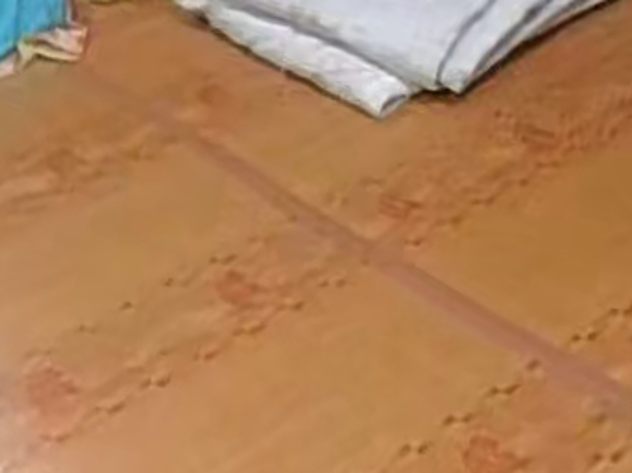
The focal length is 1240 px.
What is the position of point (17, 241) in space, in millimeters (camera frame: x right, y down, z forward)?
(-289, 5, 1186)

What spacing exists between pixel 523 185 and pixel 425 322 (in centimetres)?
22.9

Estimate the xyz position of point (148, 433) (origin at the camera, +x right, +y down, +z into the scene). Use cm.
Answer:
(-13.1, 15.4, 97.5)

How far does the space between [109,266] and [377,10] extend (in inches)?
17.46

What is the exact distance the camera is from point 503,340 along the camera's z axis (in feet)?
3.463

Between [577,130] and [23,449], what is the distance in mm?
682

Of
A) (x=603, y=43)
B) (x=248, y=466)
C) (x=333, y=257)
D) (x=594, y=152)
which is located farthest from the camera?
(x=603, y=43)

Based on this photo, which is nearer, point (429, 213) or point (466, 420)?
point (466, 420)

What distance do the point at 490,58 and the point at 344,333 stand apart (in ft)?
1.464

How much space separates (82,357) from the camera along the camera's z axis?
1046mm

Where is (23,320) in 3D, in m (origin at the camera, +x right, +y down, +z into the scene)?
(-0.257, 0.074, 1.080)

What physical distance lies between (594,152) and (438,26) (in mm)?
211

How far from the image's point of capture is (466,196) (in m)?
1.212

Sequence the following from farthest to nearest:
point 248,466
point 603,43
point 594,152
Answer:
point 603,43 → point 594,152 → point 248,466

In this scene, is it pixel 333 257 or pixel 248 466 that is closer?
pixel 248 466

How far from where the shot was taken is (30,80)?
1.409m

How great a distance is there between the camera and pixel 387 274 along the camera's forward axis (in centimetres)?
112.9

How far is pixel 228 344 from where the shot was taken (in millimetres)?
1059

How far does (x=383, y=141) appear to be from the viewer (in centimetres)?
127.9

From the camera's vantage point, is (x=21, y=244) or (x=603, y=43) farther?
(x=603, y=43)

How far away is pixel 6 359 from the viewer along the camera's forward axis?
40.61 inches

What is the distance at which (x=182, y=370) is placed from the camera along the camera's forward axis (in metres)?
1.038

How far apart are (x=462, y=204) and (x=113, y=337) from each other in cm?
36.1
